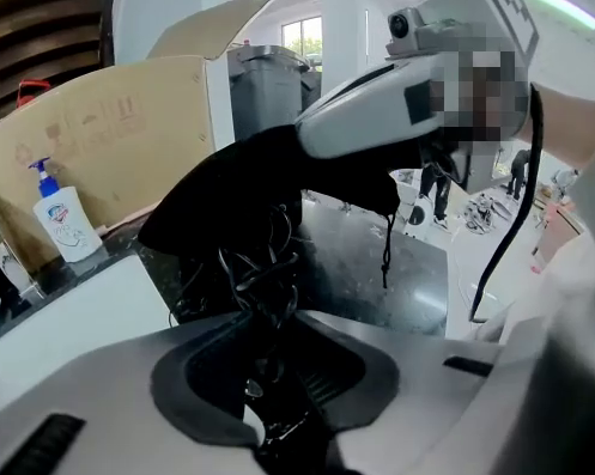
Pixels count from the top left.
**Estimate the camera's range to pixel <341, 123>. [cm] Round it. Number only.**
8

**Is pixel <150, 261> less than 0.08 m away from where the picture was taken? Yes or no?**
No

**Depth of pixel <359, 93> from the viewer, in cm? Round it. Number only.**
7

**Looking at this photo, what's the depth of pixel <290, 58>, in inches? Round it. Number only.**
26

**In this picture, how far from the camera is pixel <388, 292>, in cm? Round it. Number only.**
19

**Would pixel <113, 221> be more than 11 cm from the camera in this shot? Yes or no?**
Yes

